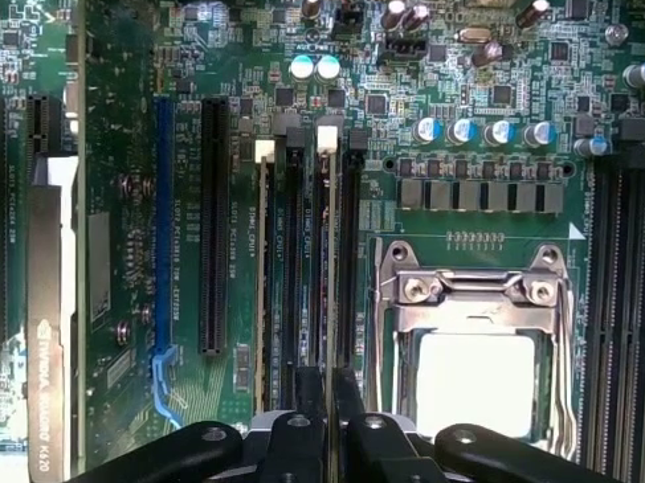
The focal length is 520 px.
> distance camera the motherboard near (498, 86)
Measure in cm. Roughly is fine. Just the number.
19
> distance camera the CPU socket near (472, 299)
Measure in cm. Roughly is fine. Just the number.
19
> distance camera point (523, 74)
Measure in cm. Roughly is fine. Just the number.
19
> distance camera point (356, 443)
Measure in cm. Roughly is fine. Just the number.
11
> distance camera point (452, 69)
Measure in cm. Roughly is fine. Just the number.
19
